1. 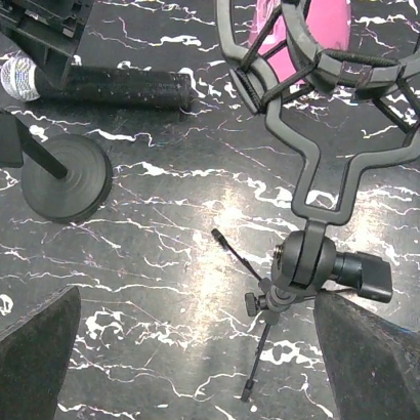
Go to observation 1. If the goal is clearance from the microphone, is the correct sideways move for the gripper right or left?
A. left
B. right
B
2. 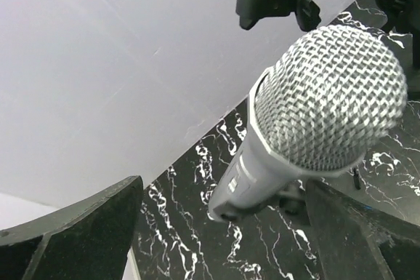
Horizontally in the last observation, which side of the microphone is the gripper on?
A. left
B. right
A
